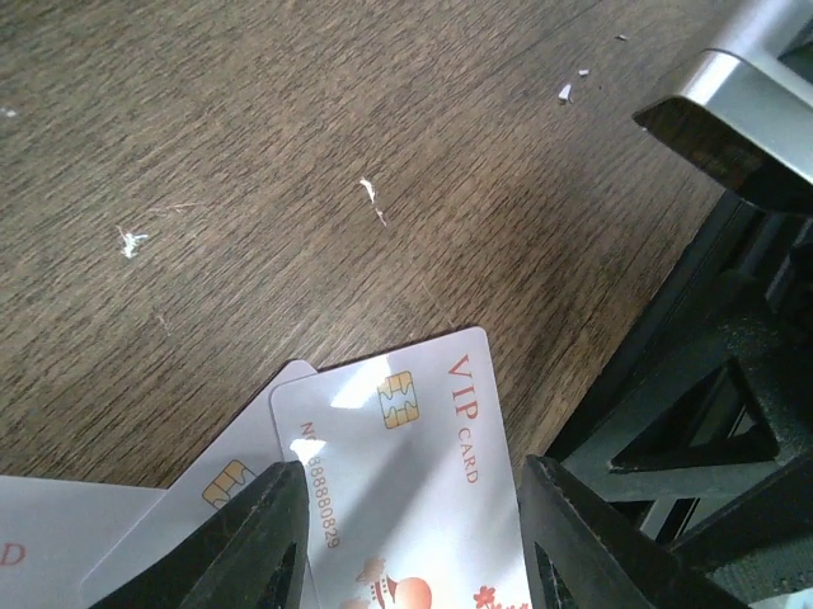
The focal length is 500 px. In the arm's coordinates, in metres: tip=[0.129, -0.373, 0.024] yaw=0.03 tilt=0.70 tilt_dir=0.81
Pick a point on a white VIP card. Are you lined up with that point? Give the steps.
White VIP card: pixel (396, 434)
Where the gripper would land if it went straight down: (377, 469)
Gap right in the image ≈ 0.005 m
Gap up in the image ≈ 0.007 m
Image right, in the arm's axes = (cos(yaw), sin(yaw)) = (cos(0.03), sin(0.03)) = (1.000, 0.030)
Image up, in the arm's axes = (-sin(yaw), cos(yaw)) = (-0.030, 1.000)
Move = gap right × image right + gap up × image up = 0.005 × (1.000, 0.030) + 0.007 × (-0.030, 1.000) = (0.005, 0.007) m
New position = tip + move = (0.129, -0.373) + (0.005, 0.007) = (0.134, -0.366) m
Length of the move = √(0.005² + 0.007²) = 0.009 m
Lined up (within 0.02 m)? 0.009 < 0.02, so yes
